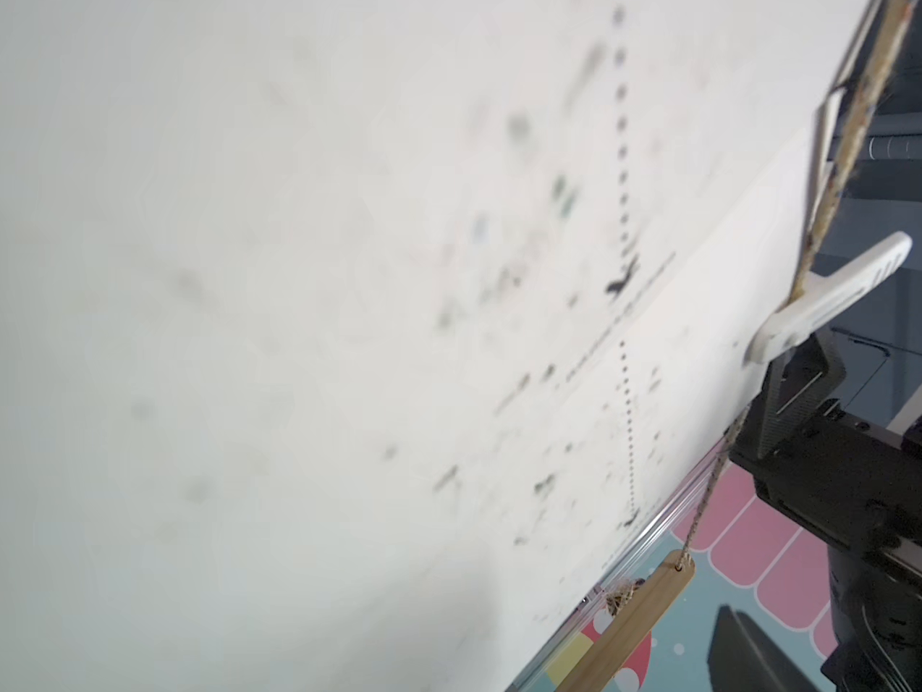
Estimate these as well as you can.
> how far forward along the approach axis is the white plastic clothespin at (836, 291) relative to the finger tips
(in meters)
~0.072 meters.
> what correction lines the end effector up with the white plastic clothespin at (836, 291)? horizontal and vertical
(in meters)
Right: 0.088 meters; up: 0.042 meters.
